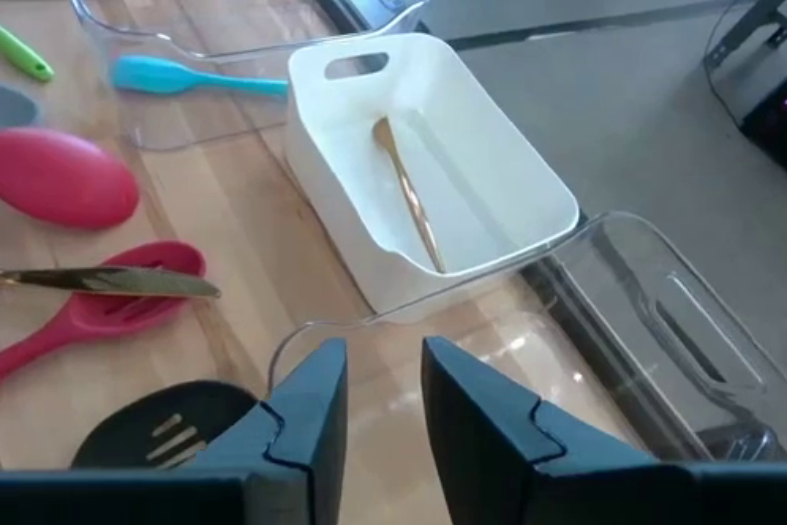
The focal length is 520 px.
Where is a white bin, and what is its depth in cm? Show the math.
Pixel: (506, 146)
Endpoints: (316, 211), (496, 106)
Span in the image = √((496 − 316)² + (211 − 106)²) = 208 px
Physical span ≈ 15.2 cm
Depth = focal length × physical span / span in the image = 520 × 15.2 / 208 = 38.0 cm
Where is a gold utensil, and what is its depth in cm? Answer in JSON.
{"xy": [406, 192], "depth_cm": 39.6}
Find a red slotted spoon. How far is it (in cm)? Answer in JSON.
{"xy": [81, 318], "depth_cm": 29.2}
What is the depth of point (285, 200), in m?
0.388
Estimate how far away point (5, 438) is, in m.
0.266
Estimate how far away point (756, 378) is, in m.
0.294
